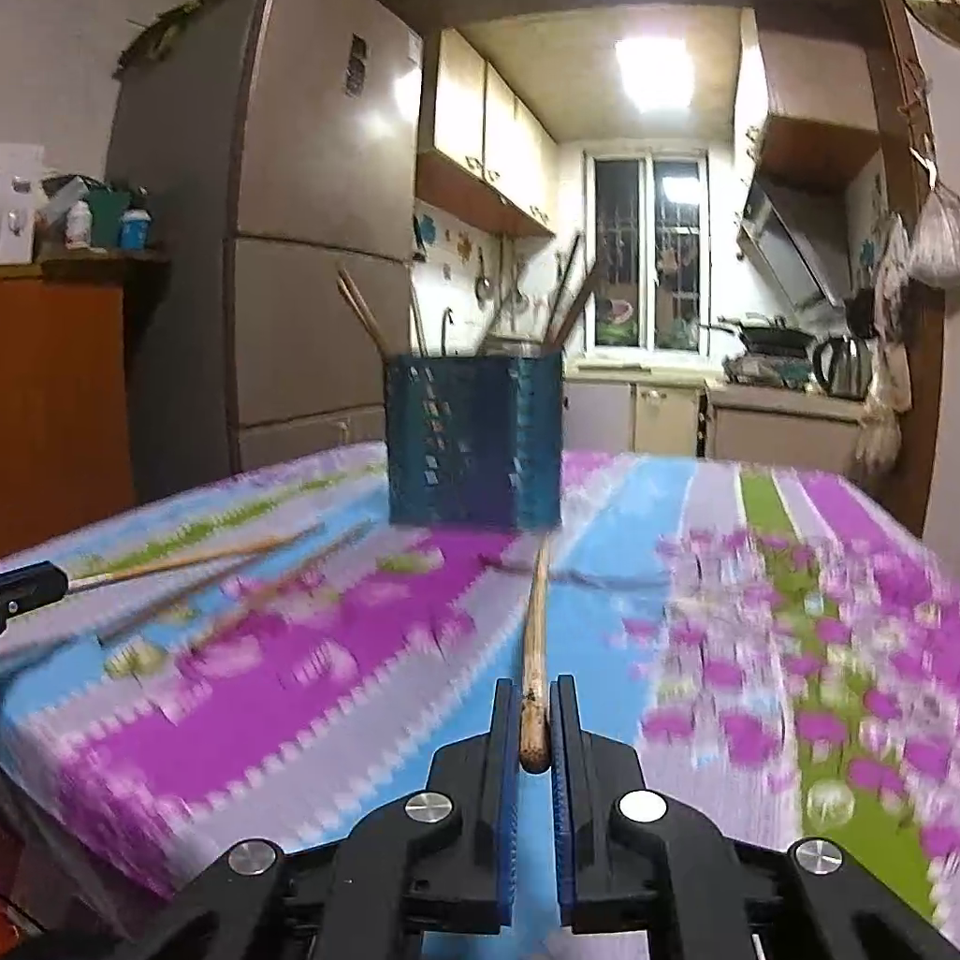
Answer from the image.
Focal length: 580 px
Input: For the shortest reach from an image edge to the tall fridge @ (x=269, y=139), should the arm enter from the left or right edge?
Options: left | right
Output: left
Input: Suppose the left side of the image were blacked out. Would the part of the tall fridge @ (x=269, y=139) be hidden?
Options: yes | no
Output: yes
